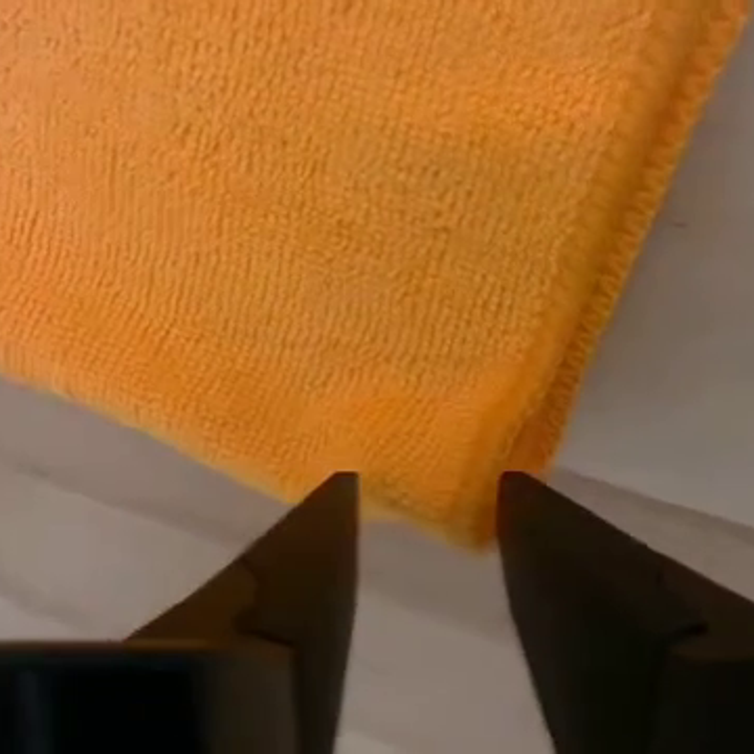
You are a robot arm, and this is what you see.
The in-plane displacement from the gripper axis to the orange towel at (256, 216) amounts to 3cm left and 4cm up.
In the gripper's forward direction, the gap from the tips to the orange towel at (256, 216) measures 3cm.
